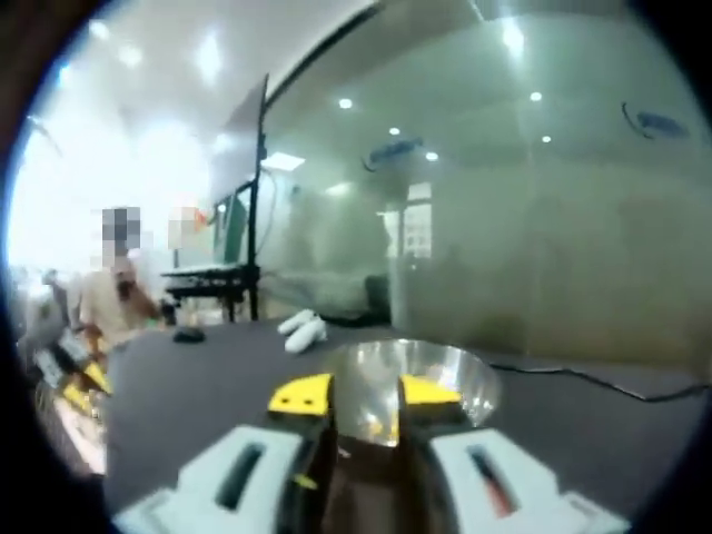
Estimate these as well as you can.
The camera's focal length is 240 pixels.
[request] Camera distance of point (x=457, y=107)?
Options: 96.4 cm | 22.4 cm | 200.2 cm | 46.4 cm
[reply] 46.4 cm
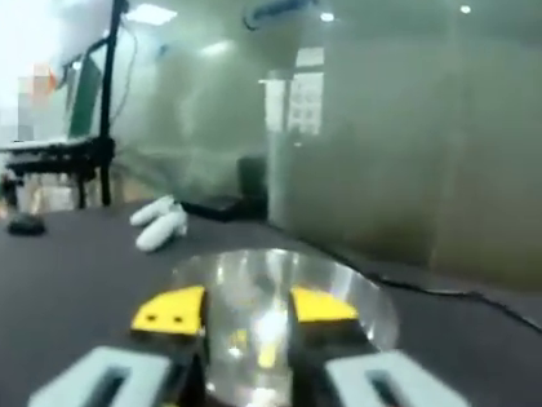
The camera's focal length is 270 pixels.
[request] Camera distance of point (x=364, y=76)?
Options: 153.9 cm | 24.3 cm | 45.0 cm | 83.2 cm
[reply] 45.0 cm
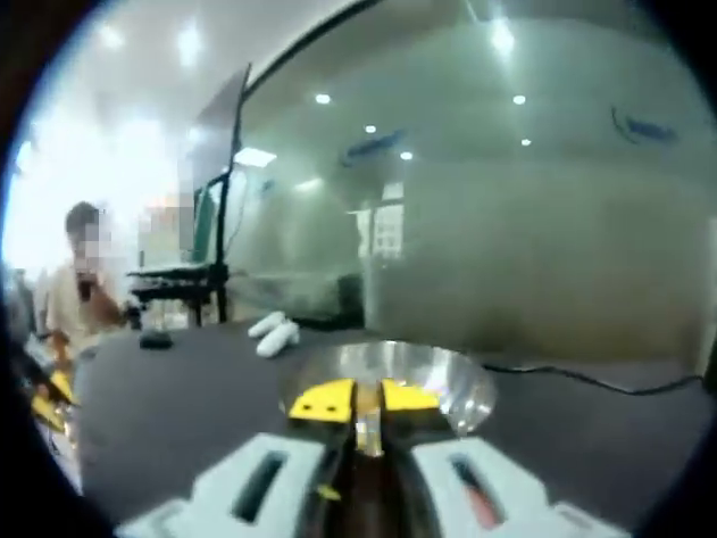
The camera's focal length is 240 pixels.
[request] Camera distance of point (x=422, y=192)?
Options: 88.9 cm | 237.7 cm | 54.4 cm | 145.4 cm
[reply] 54.4 cm
